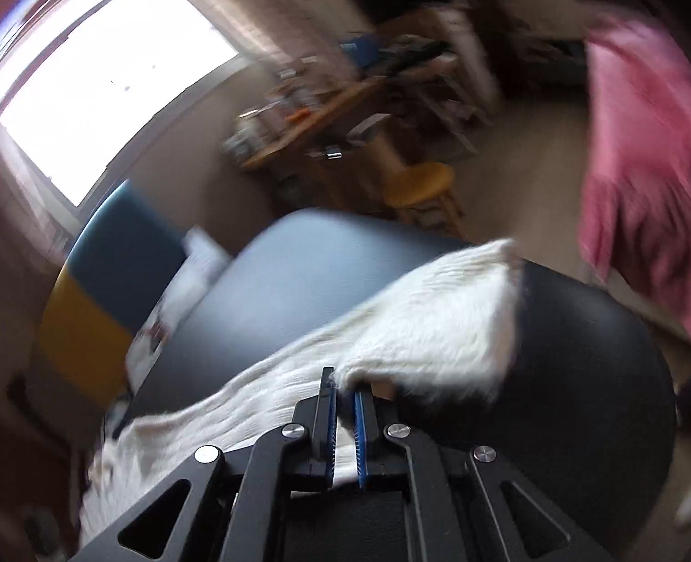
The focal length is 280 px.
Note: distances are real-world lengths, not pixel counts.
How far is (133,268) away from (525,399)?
3.537 feet

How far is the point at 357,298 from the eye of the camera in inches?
9.80

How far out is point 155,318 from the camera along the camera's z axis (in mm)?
715

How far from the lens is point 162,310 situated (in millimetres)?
715

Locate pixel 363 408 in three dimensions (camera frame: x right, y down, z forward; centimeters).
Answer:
(0.6, 4.2, 8.7)

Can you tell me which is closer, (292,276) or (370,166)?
(292,276)

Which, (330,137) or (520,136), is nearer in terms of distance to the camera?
(330,137)

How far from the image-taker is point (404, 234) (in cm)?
27.0

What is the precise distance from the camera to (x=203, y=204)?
1118 mm

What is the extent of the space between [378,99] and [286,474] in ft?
4.14

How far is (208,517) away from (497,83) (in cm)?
243.4

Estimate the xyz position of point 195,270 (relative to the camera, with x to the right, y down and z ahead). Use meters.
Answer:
(-0.441, -0.038, 0.747)

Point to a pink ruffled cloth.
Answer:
(637, 164)

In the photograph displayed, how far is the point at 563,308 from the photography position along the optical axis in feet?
0.47

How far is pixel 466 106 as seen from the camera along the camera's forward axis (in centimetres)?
126.3

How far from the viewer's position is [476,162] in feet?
4.08

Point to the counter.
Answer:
[591,383]

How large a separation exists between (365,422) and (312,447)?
18 mm

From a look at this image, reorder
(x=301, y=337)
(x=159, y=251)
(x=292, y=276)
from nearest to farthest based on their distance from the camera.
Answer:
(x=301, y=337) → (x=292, y=276) → (x=159, y=251)
